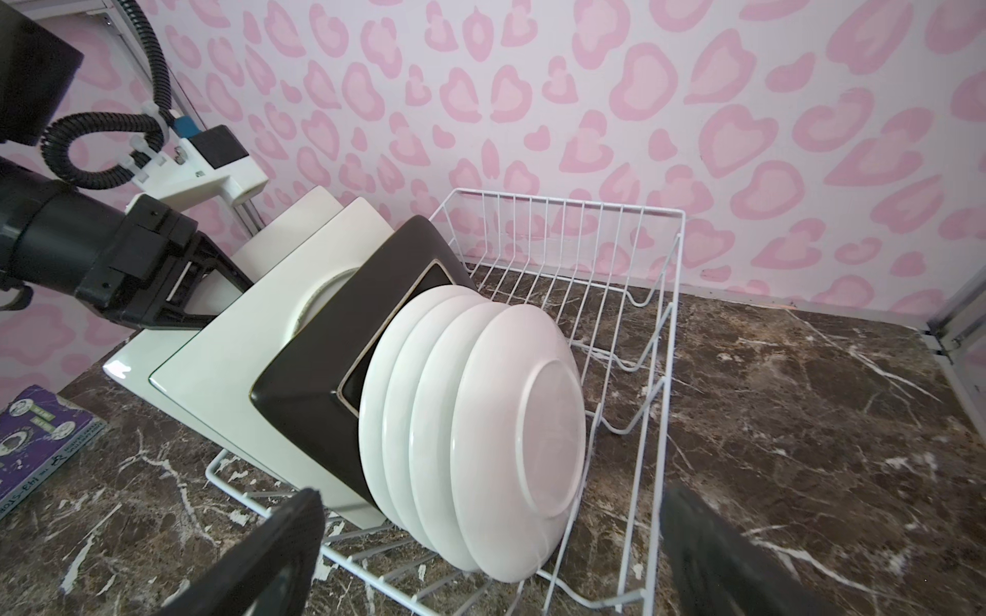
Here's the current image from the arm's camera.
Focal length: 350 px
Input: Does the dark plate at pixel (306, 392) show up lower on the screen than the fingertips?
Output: No.
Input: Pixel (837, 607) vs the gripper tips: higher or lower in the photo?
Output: Lower.
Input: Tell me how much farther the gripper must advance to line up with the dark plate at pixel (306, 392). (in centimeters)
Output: 11.1
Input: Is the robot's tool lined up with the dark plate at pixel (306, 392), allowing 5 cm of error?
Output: No.
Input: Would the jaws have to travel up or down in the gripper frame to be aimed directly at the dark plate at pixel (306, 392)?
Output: down
